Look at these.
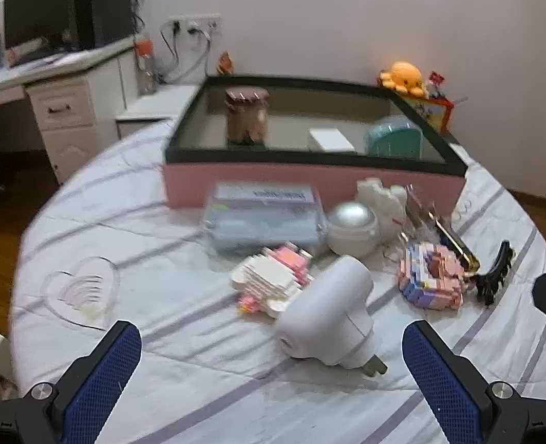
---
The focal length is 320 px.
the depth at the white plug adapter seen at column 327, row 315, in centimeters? Approx. 15.5 cm
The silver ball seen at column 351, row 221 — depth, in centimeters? Approx. 23.0 cm
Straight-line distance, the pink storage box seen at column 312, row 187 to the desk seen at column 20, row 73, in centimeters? Approx. 133.6 cm
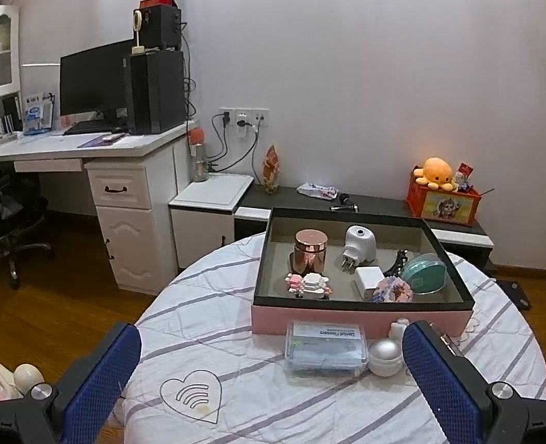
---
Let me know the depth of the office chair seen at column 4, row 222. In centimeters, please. Approx. 128.6 cm
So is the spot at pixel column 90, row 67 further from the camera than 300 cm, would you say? No
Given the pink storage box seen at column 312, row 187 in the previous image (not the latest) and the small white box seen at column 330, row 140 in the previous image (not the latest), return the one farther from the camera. The small white box
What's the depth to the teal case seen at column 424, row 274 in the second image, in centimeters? Approx. 41.7 cm
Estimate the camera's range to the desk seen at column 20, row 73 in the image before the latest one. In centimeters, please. Approx. 86.0 cm
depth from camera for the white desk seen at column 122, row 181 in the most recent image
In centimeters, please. Approx. 116.2 cm
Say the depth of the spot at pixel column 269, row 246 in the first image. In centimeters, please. Approx. 23.2 cm
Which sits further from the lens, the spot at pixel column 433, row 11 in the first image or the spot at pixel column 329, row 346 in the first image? The spot at pixel column 433, row 11 in the first image
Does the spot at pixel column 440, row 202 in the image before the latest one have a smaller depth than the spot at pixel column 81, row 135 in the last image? Yes
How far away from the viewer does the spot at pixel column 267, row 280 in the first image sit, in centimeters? Approx. 19.5 cm
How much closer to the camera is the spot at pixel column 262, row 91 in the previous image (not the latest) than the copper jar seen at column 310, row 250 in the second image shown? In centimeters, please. 10.0 cm
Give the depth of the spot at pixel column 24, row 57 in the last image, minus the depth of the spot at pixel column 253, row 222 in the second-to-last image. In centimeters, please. 126.5 cm
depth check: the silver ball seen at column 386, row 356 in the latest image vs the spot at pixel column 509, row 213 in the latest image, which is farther The spot at pixel column 509, row 213 in the latest image
